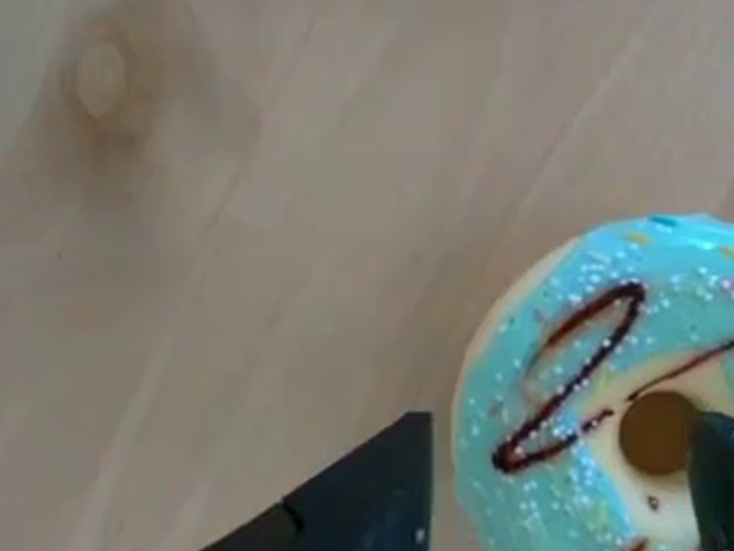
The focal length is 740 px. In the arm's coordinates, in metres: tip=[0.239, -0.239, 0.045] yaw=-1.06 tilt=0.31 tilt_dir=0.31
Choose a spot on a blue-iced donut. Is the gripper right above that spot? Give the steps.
Blue-iced donut: pixel (675, 305)
Spot straight below the gripper: (517, 412)
Error right in the picture ≈ 0.027 m
Error up in the picture ≈ 0.020 m
Picture right, in the arm's axes = (cos(yaw), sin(yaw)) = (cos(-1.06), sin(-1.06)) = (0.489, -0.872)
Picture up, in the arm's axes = (-sin(yaw), cos(yaw)) = (0.872, 0.489)
Move = error right × picture right + error up × picture up = 0.027 × (0.489, -0.872) + 0.020 × (0.872, 0.489) = (0.031, -0.014) m
New position = tip + move = (0.239, -0.239) + (0.031, -0.014) = (0.270, -0.253) m
Length of the move = √(0.031² + (-0.014)²) = 0.034 m
Lined up (within 0.02 m)? 0.034 ≥ 0.02, so no
